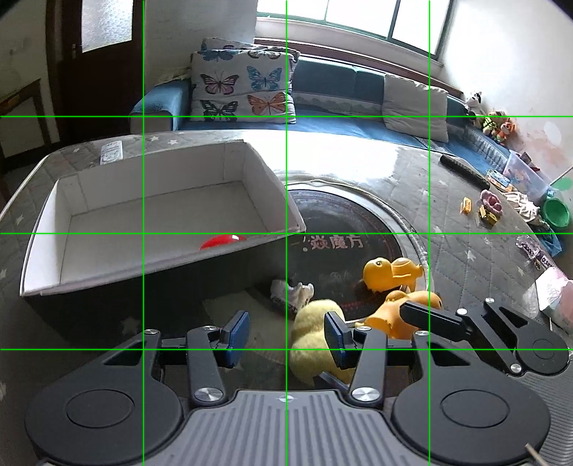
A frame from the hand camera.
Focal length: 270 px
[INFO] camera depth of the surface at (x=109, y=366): 62 mm.
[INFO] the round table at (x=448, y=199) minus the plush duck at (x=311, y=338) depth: 289 mm.
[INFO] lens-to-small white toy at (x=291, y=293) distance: 252 mm.
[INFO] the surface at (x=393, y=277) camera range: 280 mm.
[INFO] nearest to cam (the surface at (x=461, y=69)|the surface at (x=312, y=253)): The surface at (x=312, y=253).
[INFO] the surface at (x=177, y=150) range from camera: 321 mm.
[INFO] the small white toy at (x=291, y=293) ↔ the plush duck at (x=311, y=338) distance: 66 mm.
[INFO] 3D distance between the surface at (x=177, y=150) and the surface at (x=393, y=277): 307 mm.
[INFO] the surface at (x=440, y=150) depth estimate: 1634 mm.
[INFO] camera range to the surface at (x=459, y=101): 1850 mm.
